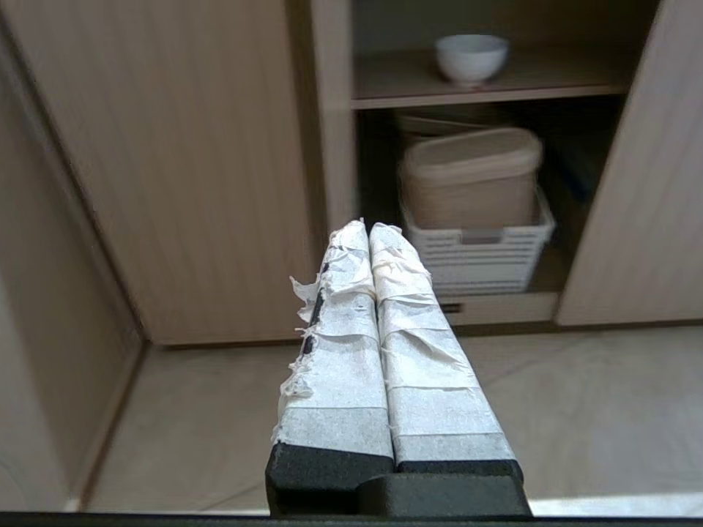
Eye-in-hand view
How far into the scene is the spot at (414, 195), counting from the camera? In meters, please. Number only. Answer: 0.888
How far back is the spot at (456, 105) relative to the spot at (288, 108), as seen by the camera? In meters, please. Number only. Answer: 0.260
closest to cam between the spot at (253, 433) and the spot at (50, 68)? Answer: spot at (50, 68)
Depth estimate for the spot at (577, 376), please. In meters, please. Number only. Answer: 0.950
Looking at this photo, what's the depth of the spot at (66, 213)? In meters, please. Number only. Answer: 0.781
